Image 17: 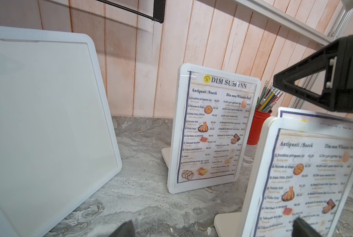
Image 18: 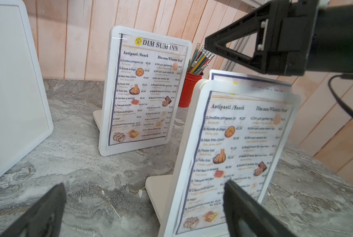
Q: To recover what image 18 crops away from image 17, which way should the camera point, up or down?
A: up
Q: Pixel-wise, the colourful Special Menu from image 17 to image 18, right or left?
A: left
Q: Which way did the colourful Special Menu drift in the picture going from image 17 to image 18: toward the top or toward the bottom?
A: toward the top
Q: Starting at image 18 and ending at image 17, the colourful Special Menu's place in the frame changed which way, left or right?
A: right
